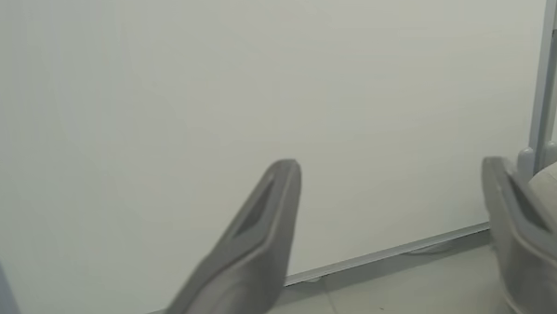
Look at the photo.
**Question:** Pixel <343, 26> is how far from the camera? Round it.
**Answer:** 67 centimetres

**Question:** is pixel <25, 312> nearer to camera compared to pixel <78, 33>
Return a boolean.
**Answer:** false

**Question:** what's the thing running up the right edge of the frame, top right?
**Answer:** a grey metal-looking post or frame

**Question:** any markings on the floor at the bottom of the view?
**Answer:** Yes, a thin seam line runs across the pale floor, like a tile joint.

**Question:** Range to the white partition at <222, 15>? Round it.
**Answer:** 63 centimetres

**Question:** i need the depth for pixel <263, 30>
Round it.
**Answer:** 65 centimetres

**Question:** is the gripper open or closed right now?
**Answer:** It's open, with a wide gap between the two fingers.

